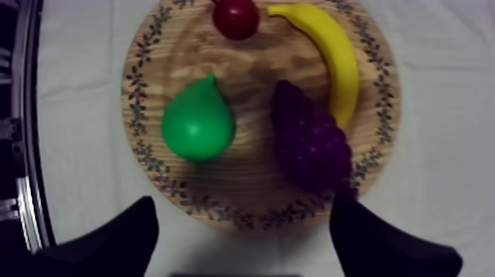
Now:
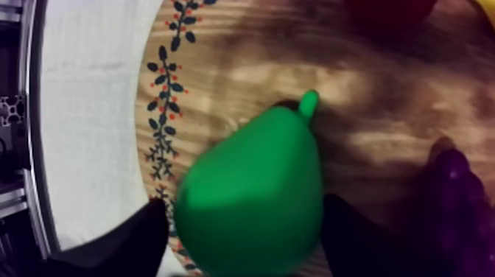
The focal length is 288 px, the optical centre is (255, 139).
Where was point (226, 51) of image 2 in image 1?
[167, 63]
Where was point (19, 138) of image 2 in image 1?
[16, 153]
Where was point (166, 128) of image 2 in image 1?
[140, 107]
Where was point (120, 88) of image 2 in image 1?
[106, 95]
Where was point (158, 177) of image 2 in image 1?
[137, 135]
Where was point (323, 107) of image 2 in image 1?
[217, 81]
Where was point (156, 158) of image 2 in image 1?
[136, 124]
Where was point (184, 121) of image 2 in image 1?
[150, 101]
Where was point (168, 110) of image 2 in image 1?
[140, 97]
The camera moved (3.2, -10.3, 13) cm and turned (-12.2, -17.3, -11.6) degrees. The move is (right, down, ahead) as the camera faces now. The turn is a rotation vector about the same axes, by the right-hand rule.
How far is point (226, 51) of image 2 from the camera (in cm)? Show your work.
Match in image 1: (167, 63)
Lens distortion: too large to triangulate
Depth: about 14.5 cm
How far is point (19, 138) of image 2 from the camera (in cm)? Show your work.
Match in image 1: (16, 153)
Lens distortion: too large to triangulate
Depth: about 22.1 cm
